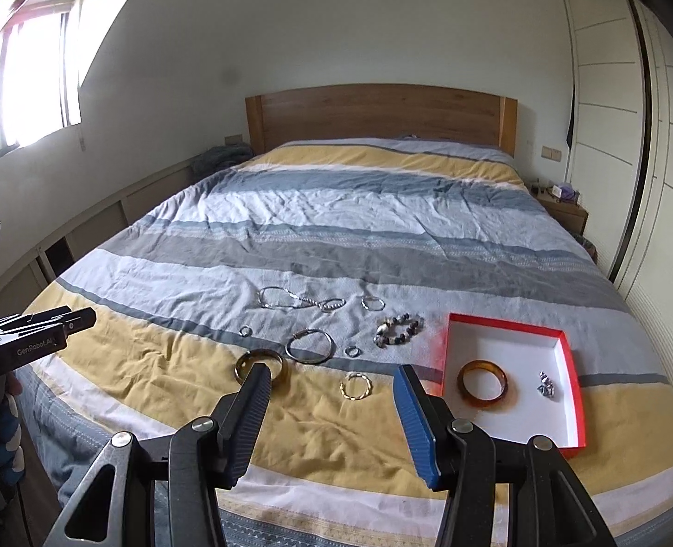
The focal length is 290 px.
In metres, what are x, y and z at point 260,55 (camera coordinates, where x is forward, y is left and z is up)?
(1.588, 0.537, 1.606)

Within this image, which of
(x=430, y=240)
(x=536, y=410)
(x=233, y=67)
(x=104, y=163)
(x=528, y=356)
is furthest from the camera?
(x=233, y=67)

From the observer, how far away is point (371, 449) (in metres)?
0.275

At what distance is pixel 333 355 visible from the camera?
405 millimetres

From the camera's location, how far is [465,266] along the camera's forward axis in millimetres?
573

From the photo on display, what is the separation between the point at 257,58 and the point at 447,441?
91.62 inches

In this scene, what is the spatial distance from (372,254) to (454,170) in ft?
3.241

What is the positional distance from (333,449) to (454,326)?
25.8 cm

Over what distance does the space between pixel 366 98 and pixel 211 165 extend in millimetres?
1170

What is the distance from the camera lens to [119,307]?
1.664ft

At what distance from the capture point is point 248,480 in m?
0.243

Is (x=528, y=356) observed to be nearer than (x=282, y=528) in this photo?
No

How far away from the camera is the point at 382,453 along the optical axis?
0.270m

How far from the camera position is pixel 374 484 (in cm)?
23.9

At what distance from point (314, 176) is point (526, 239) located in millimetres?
936

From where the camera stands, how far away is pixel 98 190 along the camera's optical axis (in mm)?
1183

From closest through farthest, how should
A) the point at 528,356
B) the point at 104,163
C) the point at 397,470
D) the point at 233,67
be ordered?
the point at 397,470 → the point at 528,356 → the point at 104,163 → the point at 233,67

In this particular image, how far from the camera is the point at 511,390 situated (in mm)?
318

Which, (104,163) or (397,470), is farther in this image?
(104,163)

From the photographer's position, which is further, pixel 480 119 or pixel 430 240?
pixel 480 119

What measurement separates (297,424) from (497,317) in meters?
0.365

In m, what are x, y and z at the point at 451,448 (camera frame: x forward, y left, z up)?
(0.071, -0.036, -0.053)

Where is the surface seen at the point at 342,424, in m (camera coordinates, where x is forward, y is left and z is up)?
(0.306, -0.008, -0.178)
